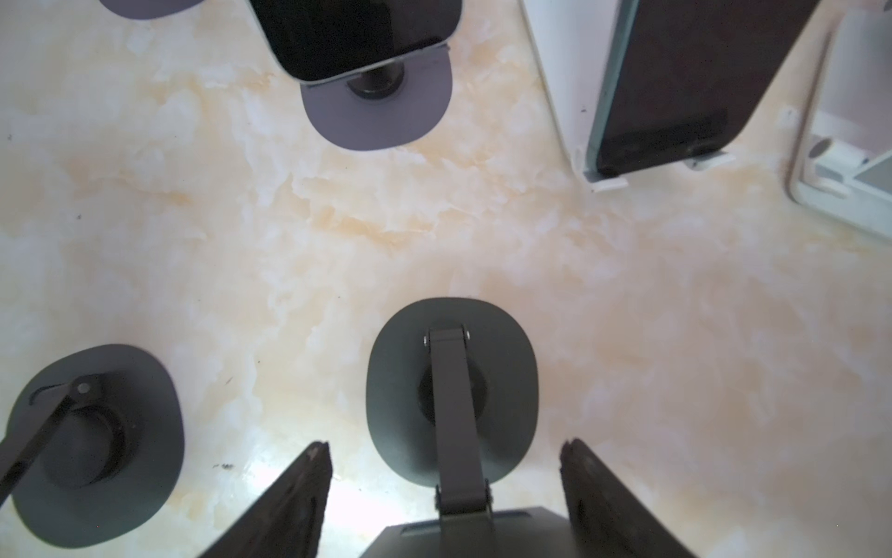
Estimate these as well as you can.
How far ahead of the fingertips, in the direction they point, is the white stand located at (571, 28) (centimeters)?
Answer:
14.6 centimeters.
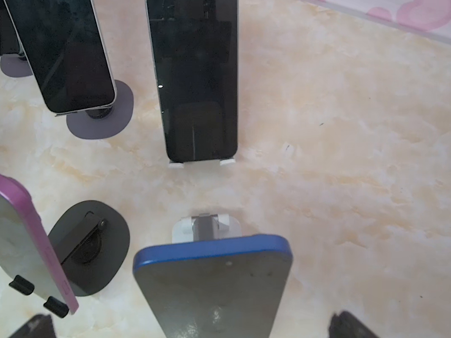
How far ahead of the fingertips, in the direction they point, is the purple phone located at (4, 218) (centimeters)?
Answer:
5.7 centimeters.
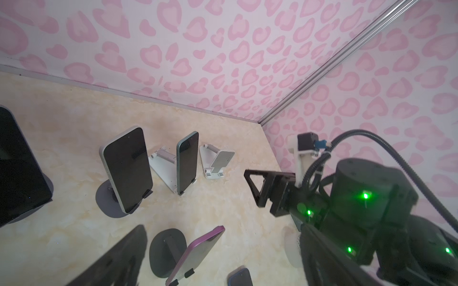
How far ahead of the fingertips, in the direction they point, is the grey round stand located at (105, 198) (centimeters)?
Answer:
18.2 centimeters.
